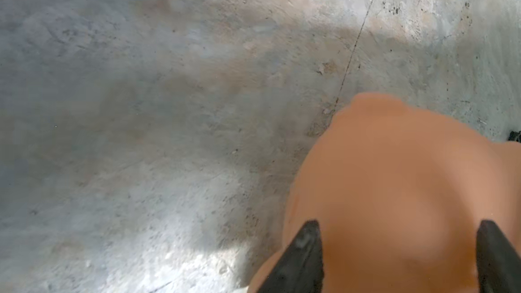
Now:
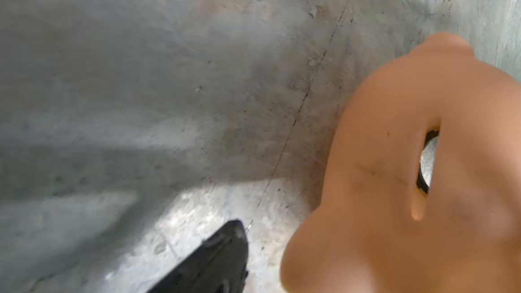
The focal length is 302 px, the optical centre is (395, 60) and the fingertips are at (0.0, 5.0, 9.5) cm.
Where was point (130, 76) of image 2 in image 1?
[186, 152]
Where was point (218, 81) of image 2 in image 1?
[249, 143]
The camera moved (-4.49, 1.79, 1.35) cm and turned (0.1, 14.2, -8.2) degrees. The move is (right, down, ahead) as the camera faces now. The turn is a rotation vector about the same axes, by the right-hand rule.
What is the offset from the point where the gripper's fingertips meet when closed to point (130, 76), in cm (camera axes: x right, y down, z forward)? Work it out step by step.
Same point in image 1: (186, 152)
Lens distortion: small
Corrected for the turn = (186, 152) rotated by (-0.1, -14.2, 8.2) degrees = (33, 131)
Shift in x = 33 - 130 = -97 px
Pixels from centre = 33 - 395 = -362 px
Depth = (focal length * move right - pixels from centre * move ahead) / shift = (302 * (-4.49) - (-362) * 1.35) / (-97) = (-1355.98 - (-488.7)) / (-97) = -867.28 / (-97) = 8.9 cm
Right of the camera = (x - centre x) * depth / focal length = (130 - 395) * 8.9 / 302 = -7.8 cm
Down from the camera = (y - centre y) * depth / focal length = (76 - 60) * 8.9 / 302 = 0.5 cm
From the fingertips = (right, down, depth) - fingertips = (-7.8, 0.5, 8.9) - (0.0, 5.0, 9.5) = (-7.8, -4.5, -0.6) cm
Between the fingers? no
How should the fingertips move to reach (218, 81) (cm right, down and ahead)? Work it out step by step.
Same point in image 1: (249, 143)
Lens distortion: small
Corrected for the turn = (249, 143) rotated by (-0.1, -14.2, 8.2) degrees = (128, 127)
Shift in x = 128 - 218 = -90 px
Pixels from centre = 128 - 395 = -267 px
Depth = (focal length * move right - pixels from centre * move ahead) / shift = (302 * (-4.49) - (-267) * 1.35) / (-90) = (-1355.98 - (-360.45)) / (-90) = -995.53 / (-90) = 11.1 cm
Right of the camera = (x - centre x) * depth / focal length = (218 - 395) * 11.1 / 302 = -6.5 cm
Down from the camera = (y - centre y) * depth / focal length = (81 - 60) * 11.1 / 302 = 0.8 cm
From the fingertips = (right, down, depth) - fingertips = (-6.5, 0.8, 11.1) - (0.0, 5.0, 9.5) = (-6.5, -4.2, 1.6) cm
Between the fingers? no
